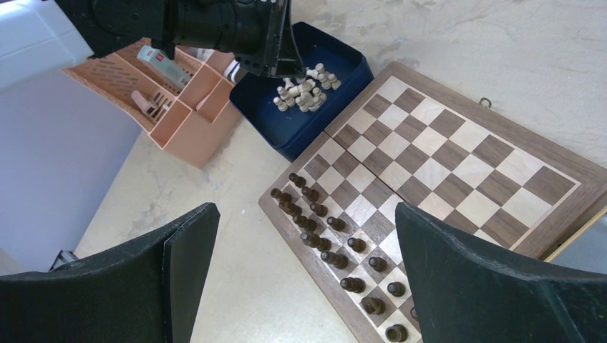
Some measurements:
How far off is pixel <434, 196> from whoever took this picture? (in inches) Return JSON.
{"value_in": 13.6}
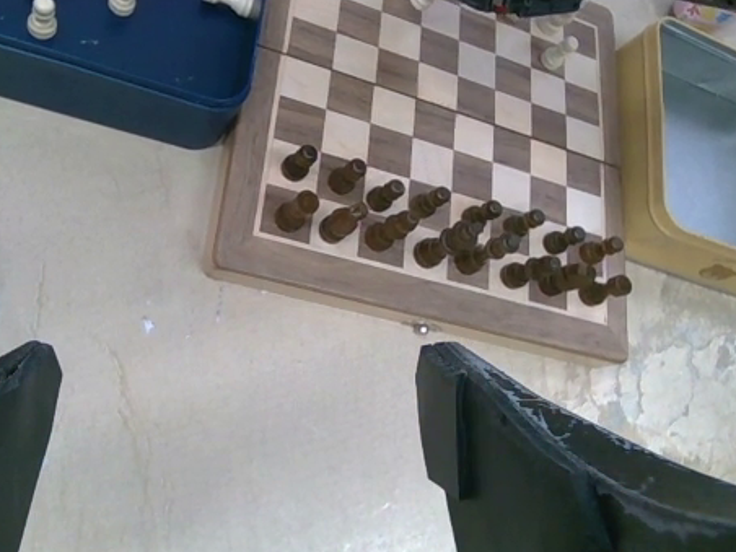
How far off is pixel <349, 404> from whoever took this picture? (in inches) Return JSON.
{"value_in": 16.4}
